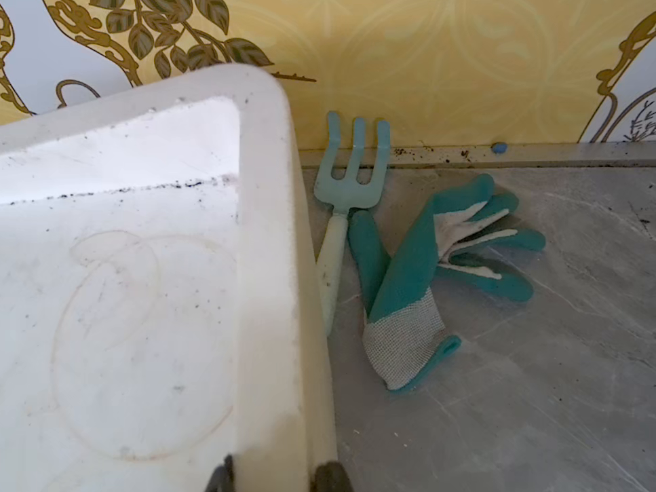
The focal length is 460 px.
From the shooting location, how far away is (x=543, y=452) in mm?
344

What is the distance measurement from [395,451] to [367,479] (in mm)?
27

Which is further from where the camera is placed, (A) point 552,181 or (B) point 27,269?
(A) point 552,181

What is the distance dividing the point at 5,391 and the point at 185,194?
0.084 metres

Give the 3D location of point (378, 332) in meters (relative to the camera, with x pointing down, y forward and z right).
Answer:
(0.060, 0.357, 0.036)

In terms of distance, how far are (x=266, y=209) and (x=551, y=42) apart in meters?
0.336

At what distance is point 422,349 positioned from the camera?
35.8 centimetres

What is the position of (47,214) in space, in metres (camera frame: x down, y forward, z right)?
(-0.012, 0.170, -0.113)

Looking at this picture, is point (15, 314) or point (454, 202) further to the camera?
point (454, 202)

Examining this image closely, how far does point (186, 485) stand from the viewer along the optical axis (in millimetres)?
115

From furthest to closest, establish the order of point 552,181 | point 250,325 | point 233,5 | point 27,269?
point 552,181 > point 233,5 > point 27,269 > point 250,325

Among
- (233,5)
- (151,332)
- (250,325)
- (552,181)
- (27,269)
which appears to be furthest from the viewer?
(552,181)

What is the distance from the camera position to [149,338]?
0.441ft

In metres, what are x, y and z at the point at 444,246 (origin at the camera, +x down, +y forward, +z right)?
(0.000, 0.383, 0.090)

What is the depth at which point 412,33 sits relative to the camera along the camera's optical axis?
1.217ft

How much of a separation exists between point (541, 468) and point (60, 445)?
0.319 m

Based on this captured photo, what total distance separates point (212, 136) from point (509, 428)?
0.990ft

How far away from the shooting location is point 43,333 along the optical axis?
14.4 centimetres

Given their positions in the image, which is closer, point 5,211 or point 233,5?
point 5,211

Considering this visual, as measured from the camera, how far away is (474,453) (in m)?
0.343

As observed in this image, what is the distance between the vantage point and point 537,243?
398 millimetres

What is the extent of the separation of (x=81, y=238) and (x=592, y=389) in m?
0.358

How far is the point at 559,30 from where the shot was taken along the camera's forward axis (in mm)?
362
